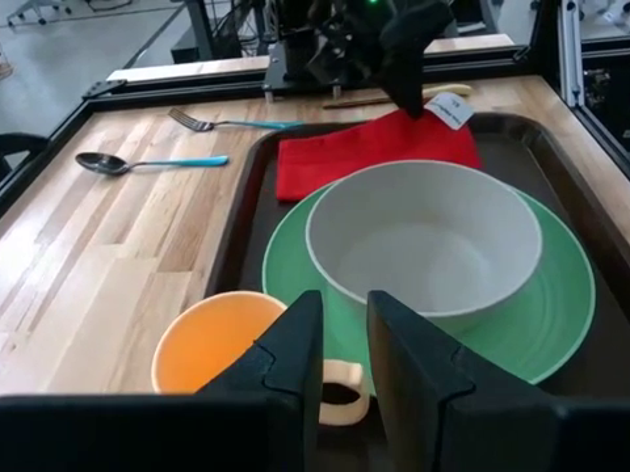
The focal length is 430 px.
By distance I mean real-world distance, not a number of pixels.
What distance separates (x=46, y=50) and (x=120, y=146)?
4.323 metres

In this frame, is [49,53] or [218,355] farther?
[49,53]

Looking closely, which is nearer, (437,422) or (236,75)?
(437,422)

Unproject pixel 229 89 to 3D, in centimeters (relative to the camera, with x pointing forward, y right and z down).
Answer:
(68.8, -14.0, -23.7)

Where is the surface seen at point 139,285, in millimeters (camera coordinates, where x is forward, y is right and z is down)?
(405, -168, 47)

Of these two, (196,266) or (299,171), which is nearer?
(196,266)

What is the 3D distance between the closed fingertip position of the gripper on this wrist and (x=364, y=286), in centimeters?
25.9

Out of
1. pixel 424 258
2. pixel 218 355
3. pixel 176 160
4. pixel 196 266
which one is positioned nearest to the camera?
pixel 218 355

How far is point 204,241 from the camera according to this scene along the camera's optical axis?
1.452ft

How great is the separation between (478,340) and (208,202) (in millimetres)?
325

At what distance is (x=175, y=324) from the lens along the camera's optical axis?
249mm

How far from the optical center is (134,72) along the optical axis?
79.5 cm

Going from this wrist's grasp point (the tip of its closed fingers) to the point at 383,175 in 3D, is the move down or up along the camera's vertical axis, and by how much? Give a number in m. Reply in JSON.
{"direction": "up", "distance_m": 0.074}

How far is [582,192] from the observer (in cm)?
40.6

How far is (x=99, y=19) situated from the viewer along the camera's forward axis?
15.022 ft

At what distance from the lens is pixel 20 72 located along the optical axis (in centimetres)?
358.3

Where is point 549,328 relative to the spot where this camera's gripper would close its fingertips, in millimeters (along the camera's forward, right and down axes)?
(190, 156, 45)

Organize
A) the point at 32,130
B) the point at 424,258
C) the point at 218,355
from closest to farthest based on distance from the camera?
the point at 218,355, the point at 424,258, the point at 32,130

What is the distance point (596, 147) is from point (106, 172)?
1.983ft

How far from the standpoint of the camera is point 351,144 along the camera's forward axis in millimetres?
535

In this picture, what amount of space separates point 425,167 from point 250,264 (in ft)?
0.608

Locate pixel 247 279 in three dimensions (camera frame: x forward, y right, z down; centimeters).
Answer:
(39.3, -6.3, 4.1)

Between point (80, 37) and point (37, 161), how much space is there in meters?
4.470

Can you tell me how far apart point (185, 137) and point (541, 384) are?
53.1cm

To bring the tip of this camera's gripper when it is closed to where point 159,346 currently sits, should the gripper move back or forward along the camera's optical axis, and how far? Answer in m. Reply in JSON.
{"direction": "forward", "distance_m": 0.128}

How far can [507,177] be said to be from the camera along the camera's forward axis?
1.535 feet

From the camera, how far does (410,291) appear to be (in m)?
0.357
